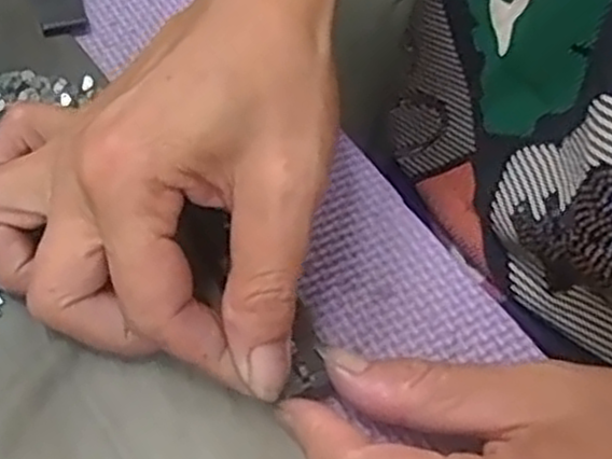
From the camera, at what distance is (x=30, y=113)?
0.797 ft

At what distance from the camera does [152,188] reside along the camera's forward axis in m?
0.20

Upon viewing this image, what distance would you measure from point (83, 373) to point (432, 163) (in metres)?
0.18

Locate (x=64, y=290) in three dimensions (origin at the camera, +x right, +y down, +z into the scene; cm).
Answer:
(-6.9, 1.7, 21.8)

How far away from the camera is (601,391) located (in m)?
0.21

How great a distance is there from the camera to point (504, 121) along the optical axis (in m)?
0.32

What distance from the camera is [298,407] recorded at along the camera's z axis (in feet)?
0.72

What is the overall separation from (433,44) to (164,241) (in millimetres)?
194

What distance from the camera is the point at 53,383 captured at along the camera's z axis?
225 mm

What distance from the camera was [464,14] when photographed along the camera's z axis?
33.8 cm

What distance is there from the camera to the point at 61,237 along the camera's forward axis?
0.22 meters

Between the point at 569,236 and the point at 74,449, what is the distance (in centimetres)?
15.7

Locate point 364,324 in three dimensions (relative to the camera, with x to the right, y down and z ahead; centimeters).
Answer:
(1.6, 3.0, 25.8)

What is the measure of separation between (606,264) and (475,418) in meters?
0.06

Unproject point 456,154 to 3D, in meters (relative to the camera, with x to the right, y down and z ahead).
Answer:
(0.058, -0.031, 0.342)

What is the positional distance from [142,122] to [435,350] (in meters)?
0.12

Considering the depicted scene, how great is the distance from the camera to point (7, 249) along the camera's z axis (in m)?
0.23
